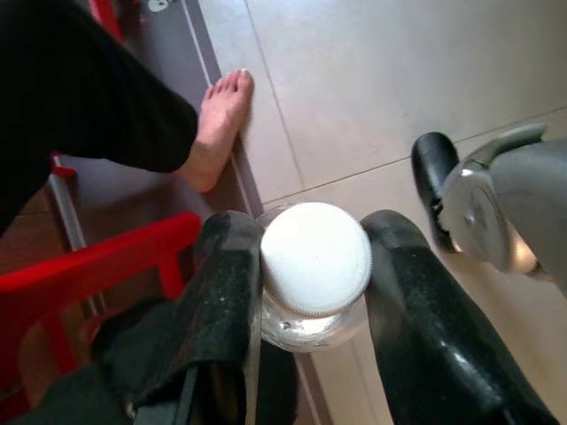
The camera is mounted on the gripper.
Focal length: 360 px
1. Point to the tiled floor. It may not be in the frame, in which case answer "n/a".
372,80
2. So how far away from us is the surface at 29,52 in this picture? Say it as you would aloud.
twenty-seven centimetres
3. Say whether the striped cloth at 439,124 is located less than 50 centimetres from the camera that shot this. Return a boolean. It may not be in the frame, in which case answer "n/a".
n/a
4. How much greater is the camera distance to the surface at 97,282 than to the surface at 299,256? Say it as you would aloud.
forty-three centimetres
